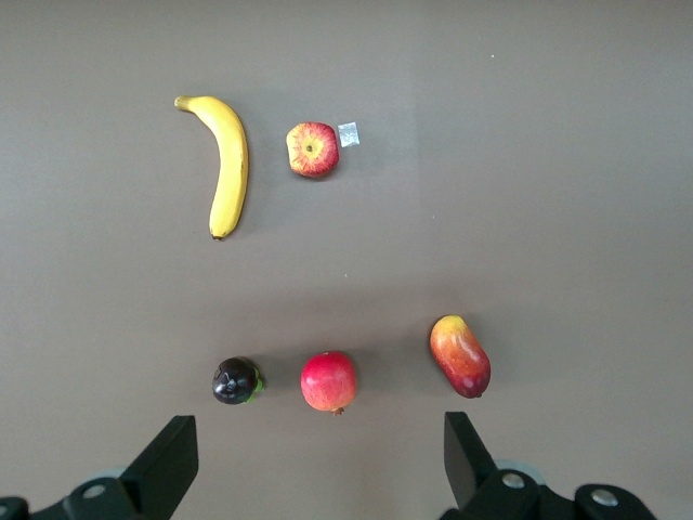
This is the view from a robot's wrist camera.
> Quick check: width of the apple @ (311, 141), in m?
About 0.060 metres
